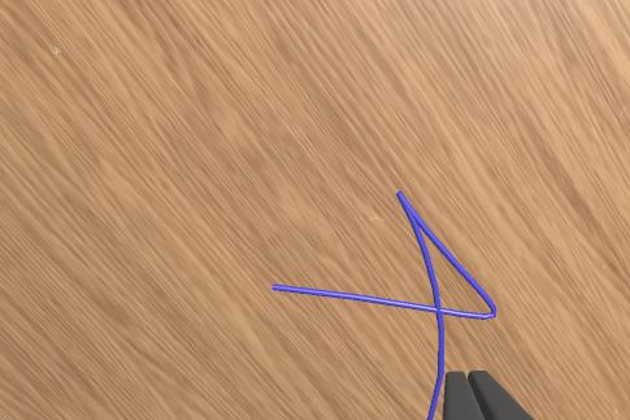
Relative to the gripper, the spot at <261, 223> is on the left.
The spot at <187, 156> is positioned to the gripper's left.
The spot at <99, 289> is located 20.8 cm from the end effector's fingertips.
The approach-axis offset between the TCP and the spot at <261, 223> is 11.5 cm.
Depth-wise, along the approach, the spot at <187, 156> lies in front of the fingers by 11.5 cm.
